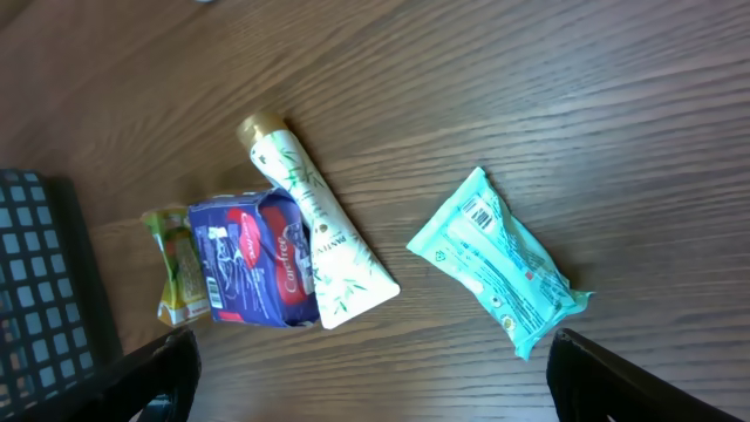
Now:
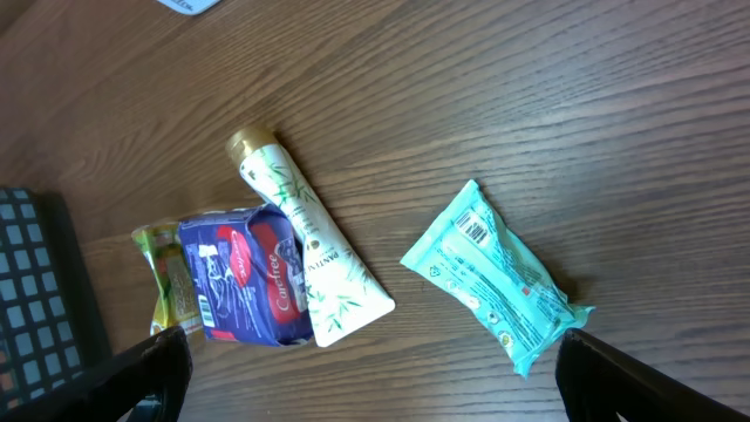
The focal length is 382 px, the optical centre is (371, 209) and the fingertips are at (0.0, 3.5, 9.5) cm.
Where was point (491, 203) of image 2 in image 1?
[497, 190]
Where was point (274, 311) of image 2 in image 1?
[282, 292]
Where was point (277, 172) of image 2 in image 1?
[287, 157]
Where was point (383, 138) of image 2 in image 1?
[392, 126]
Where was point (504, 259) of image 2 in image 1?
[508, 244]
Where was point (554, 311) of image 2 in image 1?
[556, 294]
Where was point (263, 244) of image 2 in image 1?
[272, 226]
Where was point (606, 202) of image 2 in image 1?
[609, 190]
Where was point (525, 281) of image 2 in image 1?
[529, 266]
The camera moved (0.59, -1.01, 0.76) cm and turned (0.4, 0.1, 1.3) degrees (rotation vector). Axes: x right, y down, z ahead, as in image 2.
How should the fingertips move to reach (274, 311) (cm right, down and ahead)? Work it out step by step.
Match in image 1: (282, 292)
Lens distortion: small
Without the rotation = (282, 292) rotated by (-0.4, -0.1, -1.3) degrees = (283, 297)
Disparity in y = 297 − 311 = -14 px
Pixels from centre = 297 − 209 = 88 px
Depth = (focal length × move down − pixels from centre × move ahead) ÷ disparity = (382 × (-1.01) − 88 × 0.76) ÷ (-14) = (-385.82 − 66.88) ÷ (-14) = -452.7 ÷ (-14) = 32.3 cm
Right of the camera = (x − centre x) × depth ÷ focal length = (274 − 371) × 32.3 ÷ 382 = -8.2 cm
Down from the camera = (y − centre y) × depth ÷ focal length = (311 − 209) × 32.3 ÷ 382 = 8.6 cm
Offset = (right, down, depth) − fingertips = (-8.2, 8.6, 32.3) − (0.0, 3.5, 9.5) = (-8.2, 5.1, 22.8) cm
Is that point where the fingertips would close? no
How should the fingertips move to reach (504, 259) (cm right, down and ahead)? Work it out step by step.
Match in image 1: (508, 244)
Lens distortion: small
Without the rotation = (508, 244) rotated by (-0.4, -0.1, -1.3) degrees = (508, 244)
Disparity in y = 244 − 259 = -15 px
Pixels from centre = 244 − 209 = 35 px
Depth = (focal length × move down − pixels from centre × move ahead) ÷ disparity = (382 × (-1.01) − 35 × 0.76) ÷ (-15) = (-385.82 − 26.6) ÷ (-15) = -412.42 ÷ (-15) = 27.5 cm
Right of the camera = (x − centre x) × depth ÷ focal length = (504 − 371) × 27.5 ÷ 382 = 9.6 cm
Down from the camera = (y − centre y) × depth ÷ focal length = (259 − 209) × 27.5 ÷ 382 = 3.6 cm
Offset = (right, down, depth) − fingertips = (9.6, 3.6, 27.5) − (0.0, 3.5, 9.5) = (9.6, 0.1, 18.0) cm
Is that point where the fingertips would close? no
